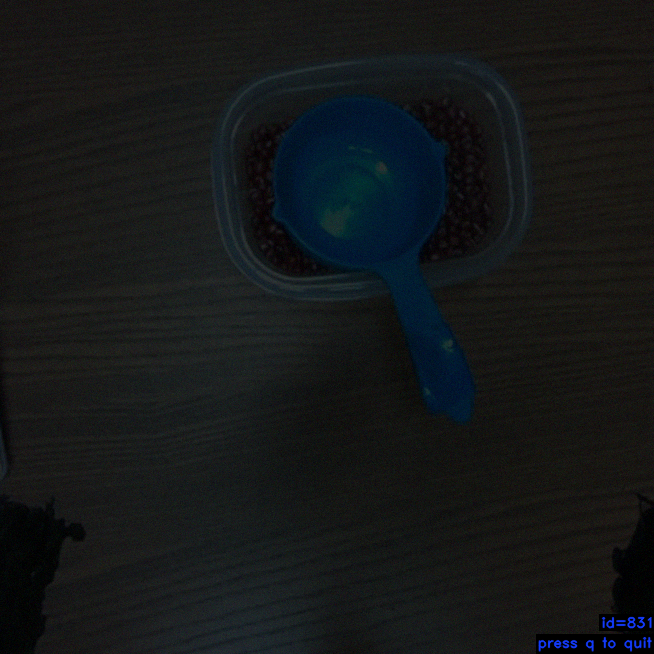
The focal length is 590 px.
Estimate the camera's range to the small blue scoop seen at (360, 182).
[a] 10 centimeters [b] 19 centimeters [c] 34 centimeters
c
